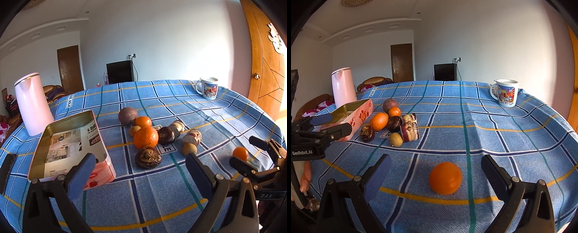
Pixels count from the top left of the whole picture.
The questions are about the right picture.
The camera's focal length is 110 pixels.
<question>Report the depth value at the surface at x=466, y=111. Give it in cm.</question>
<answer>Roughly 30.5 cm from the viewpoint.</answer>
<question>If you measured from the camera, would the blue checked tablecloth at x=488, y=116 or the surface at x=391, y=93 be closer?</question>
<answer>The blue checked tablecloth at x=488, y=116, it seems.</answer>
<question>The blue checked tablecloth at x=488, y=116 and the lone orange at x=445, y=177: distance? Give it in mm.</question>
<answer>~236 mm</answer>
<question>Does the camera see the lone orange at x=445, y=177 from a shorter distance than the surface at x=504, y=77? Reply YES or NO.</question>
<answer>YES</answer>
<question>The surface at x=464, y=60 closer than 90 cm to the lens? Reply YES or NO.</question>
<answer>NO</answer>
